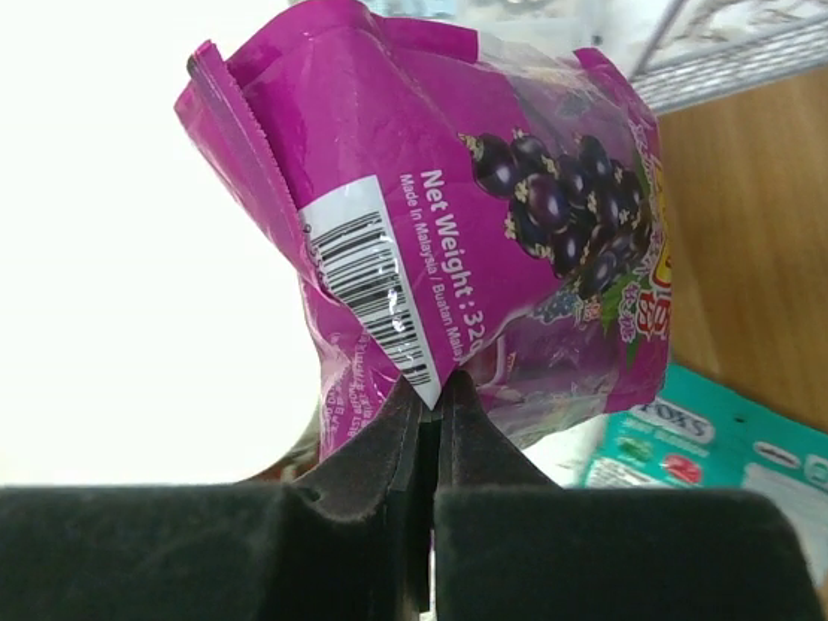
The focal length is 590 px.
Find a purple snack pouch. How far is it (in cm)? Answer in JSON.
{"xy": [454, 184], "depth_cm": 11.3}
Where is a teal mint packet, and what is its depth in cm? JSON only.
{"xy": [703, 436], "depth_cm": 28.9}
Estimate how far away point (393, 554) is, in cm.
5.5
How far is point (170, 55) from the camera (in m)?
0.339
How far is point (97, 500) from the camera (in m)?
0.034
